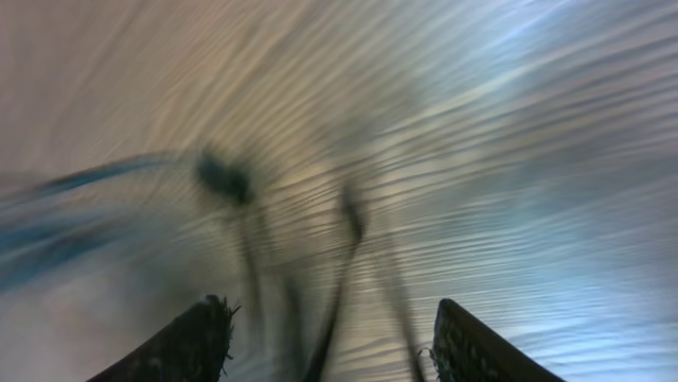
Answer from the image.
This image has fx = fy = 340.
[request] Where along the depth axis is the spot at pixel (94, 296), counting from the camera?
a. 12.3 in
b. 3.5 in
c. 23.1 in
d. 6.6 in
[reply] c
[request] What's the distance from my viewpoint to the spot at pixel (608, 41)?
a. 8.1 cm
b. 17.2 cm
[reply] b
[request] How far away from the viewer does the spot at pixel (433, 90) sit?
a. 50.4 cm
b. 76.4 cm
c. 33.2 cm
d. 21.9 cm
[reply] d
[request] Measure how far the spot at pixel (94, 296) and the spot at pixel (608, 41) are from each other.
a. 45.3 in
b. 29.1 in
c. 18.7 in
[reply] b
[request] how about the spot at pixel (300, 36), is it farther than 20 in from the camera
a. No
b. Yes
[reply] a
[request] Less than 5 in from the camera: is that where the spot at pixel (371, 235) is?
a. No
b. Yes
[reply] a
